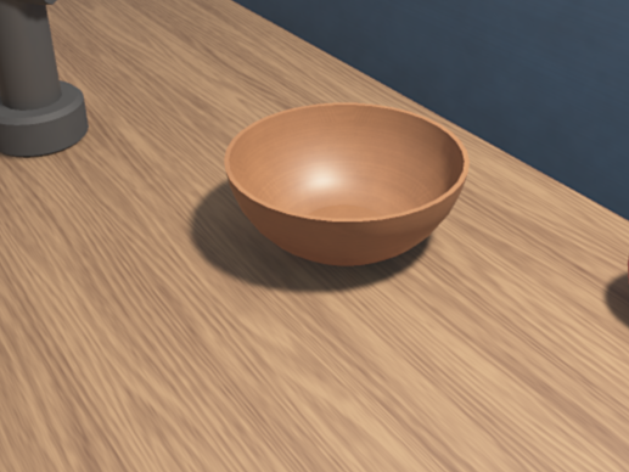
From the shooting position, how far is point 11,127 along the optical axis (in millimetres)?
665

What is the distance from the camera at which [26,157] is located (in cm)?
68.3

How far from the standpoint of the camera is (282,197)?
60.8 cm

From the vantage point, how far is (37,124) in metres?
0.67

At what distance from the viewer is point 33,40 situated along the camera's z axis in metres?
0.65

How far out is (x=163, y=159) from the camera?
68.0 centimetres

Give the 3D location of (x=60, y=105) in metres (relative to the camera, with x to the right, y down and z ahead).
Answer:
(-0.201, -0.103, 0.683)

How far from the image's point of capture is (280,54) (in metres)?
0.85

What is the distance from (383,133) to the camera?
0.62 meters

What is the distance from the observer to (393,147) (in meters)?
0.62

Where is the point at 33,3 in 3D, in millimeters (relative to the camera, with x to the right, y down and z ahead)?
(-207, -171, 634)

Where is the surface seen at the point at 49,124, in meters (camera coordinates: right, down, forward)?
(-0.206, -0.086, 0.671)
